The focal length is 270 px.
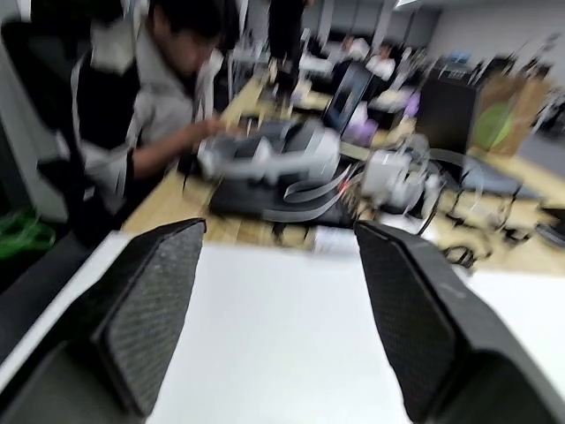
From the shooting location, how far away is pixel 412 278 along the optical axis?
0.062m

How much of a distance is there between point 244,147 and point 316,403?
45.0 cm

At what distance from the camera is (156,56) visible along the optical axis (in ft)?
2.352

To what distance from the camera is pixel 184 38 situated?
2.241 ft

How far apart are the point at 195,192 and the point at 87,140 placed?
430 mm

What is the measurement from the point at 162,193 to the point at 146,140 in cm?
37.6

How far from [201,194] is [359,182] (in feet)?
1.084

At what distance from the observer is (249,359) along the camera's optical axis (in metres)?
0.258

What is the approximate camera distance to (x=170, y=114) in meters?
0.798

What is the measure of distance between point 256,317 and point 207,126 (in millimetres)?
545

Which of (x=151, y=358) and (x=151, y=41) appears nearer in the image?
(x=151, y=358)

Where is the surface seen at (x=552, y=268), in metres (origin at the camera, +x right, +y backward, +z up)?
(0.446, -0.436, -0.081)

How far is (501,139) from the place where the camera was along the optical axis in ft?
3.337

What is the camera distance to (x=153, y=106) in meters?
0.759

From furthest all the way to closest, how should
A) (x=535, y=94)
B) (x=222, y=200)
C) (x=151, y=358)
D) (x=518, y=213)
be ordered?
(x=535, y=94) > (x=518, y=213) > (x=222, y=200) > (x=151, y=358)

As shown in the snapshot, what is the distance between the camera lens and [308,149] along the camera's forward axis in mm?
506

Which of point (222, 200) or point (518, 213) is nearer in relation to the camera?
point (222, 200)

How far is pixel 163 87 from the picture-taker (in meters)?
0.756

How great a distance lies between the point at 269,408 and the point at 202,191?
0.395 meters

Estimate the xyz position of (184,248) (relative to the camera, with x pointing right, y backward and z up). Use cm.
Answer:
(-3.0, -8.2, -0.9)

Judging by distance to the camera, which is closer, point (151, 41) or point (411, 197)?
point (411, 197)

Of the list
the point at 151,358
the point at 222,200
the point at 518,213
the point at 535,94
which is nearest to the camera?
the point at 151,358

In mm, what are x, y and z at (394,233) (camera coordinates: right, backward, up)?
(33, -78, -4)
